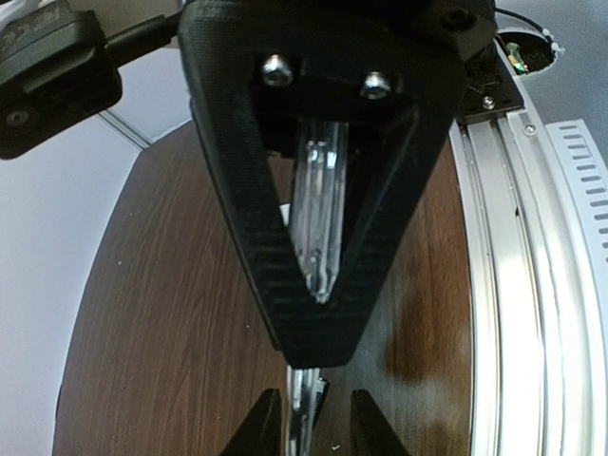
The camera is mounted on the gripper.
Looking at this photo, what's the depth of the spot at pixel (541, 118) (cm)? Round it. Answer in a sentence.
The z-distance from the camera to the spot at pixel (541, 118) is 22 centimetres.
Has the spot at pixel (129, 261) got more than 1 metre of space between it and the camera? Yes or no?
No
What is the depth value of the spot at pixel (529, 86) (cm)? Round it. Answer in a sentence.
In camera coordinates, the spot at pixel (529, 86) has a depth of 24 centimetres.
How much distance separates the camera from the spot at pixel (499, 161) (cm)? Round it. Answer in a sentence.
From the viewpoint of this photo, the spot at pixel (499, 161) is 23 centimetres away.
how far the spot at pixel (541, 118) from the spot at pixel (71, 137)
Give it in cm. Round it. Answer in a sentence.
Measured in 3D, the distance from the spot at pixel (541, 118) to the spot at pixel (71, 137) is 88 centimetres.
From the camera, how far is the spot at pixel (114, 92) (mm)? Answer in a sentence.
In camera coordinates, the spot at pixel (114, 92) has a depth of 76 millimetres.
